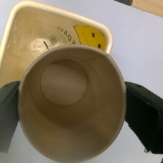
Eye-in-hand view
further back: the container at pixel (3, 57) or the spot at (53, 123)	The container at pixel (3, 57).
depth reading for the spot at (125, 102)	3.6 inches.
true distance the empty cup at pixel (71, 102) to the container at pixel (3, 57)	4.9 inches.
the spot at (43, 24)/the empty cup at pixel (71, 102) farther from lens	The spot at (43, 24).
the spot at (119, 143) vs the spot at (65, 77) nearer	The spot at (65, 77).
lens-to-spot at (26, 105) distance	3.6 inches.
